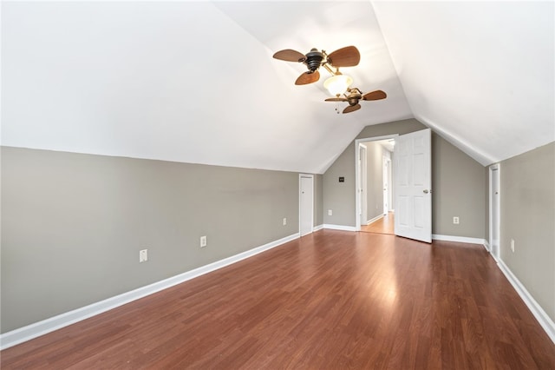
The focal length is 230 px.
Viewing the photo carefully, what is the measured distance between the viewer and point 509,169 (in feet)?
8.79

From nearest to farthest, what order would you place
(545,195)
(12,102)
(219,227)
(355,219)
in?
(12,102) < (545,195) < (219,227) < (355,219)

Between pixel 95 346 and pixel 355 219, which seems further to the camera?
pixel 355 219

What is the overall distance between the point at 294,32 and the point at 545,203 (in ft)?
8.16

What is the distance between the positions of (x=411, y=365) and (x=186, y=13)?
9.05ft

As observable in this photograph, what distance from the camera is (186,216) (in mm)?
2760

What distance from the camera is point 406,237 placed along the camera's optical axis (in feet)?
15.1

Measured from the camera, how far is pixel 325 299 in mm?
2287

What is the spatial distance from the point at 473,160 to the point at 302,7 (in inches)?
169

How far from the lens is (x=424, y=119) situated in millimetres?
4047

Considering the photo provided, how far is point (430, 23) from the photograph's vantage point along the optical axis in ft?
4.69

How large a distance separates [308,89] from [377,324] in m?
2.66

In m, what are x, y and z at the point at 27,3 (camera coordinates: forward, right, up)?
(1.19, -1.29, 0.94)

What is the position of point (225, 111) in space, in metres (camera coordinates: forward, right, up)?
(2.49, -0.56, 0.79)

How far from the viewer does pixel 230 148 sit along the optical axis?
3.02m

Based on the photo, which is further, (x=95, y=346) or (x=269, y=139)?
(x=269, y=139)

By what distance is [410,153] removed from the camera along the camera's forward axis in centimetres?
450

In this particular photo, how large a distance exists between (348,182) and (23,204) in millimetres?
5201

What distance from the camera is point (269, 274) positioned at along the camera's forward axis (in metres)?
2.92

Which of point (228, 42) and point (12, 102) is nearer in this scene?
point (12, 102)

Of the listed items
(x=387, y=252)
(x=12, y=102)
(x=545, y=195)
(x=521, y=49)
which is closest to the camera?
(x=521, y=49)

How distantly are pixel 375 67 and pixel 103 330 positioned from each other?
3632mm

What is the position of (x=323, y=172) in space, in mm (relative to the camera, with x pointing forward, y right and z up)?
(5770, 1141, 315)
